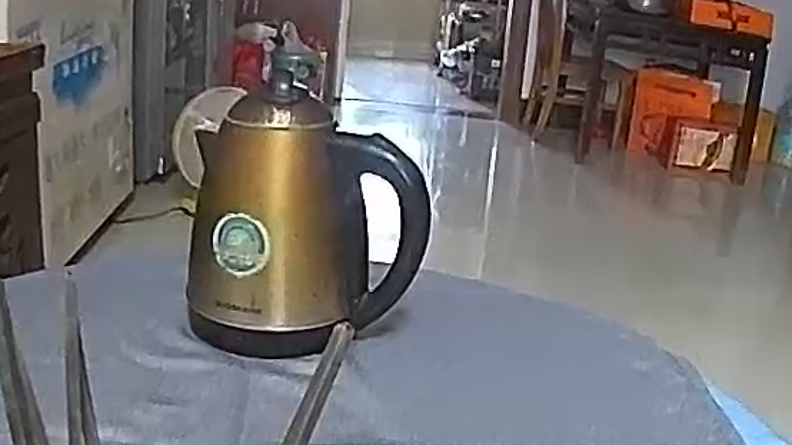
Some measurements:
What's the distance to the brass kettle at pixel (276,266) from the camera position? Round it. Answer in a sentence.
Answer: Looking through the camera, the brass kettle at pixel (276,266) is about 28 inches away.
For the brass kettle at pixel (276,266), is its width over 20 inches? Write 1 for yes and 0 for no.
Answer: 0
